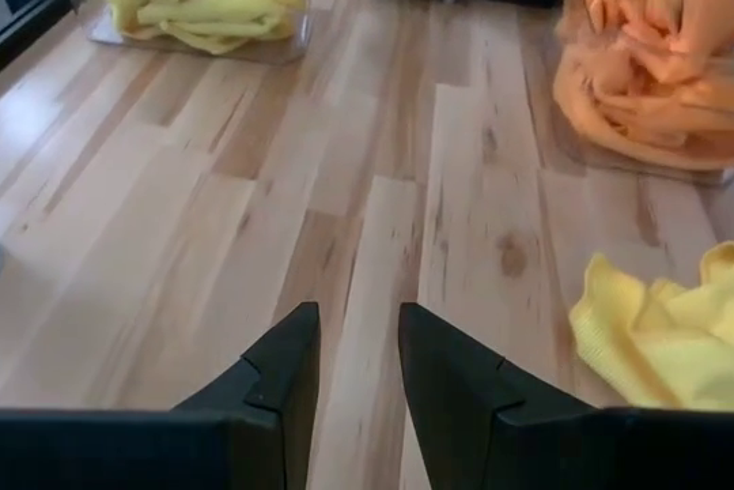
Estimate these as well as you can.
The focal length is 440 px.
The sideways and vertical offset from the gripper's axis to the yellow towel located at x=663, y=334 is 168 millimeters to the right and 65 millimeters down.
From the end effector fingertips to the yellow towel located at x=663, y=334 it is 208 millimeters.
